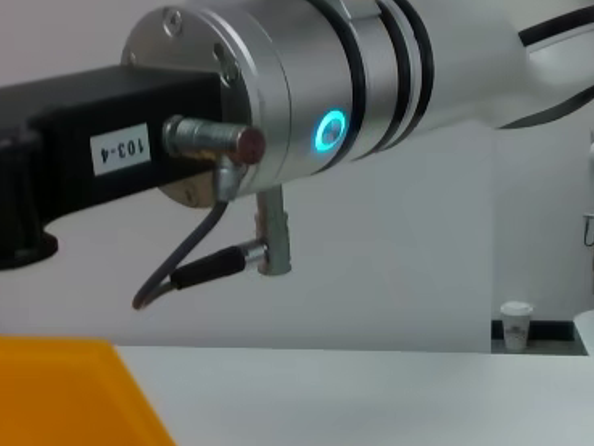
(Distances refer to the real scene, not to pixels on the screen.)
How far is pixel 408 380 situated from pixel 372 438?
0.093 meters

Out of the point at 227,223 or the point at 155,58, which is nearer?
the point at 155,58

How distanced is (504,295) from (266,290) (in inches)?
75.26

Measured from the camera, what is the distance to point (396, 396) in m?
0.649

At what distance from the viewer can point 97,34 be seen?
725mm

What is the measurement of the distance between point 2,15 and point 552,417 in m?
0.478

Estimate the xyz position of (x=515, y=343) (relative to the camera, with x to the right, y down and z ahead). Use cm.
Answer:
(57.8, 32.0, 260.6)

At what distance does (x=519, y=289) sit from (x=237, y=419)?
204.0 cm

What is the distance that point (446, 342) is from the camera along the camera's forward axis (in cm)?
75.4

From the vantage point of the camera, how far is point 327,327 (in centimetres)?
76.2

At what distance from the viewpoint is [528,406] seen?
0.627 metres

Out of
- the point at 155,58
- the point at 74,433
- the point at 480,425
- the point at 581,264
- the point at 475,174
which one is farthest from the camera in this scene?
the point at 581,264

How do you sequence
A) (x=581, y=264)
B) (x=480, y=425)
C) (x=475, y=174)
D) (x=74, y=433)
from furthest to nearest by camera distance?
(x=581, y=264) → (x=475, y=174) → (x=480, y=425) → (x=74, y=433)

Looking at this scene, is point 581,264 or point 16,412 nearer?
point 16,412

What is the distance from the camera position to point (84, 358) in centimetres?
42.0

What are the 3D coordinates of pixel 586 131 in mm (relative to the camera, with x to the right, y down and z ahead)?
(699, -220, 2436)

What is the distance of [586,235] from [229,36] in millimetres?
2241

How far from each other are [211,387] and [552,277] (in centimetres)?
198.7

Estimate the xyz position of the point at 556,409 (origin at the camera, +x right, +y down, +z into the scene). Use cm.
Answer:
(16.3, 11.8, 62.3)

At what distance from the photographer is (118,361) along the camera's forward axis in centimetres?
42.3

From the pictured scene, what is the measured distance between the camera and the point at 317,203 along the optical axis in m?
0.739

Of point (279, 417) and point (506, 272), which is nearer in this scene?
point (279, 417)

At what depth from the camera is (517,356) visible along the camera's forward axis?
2.266 ft
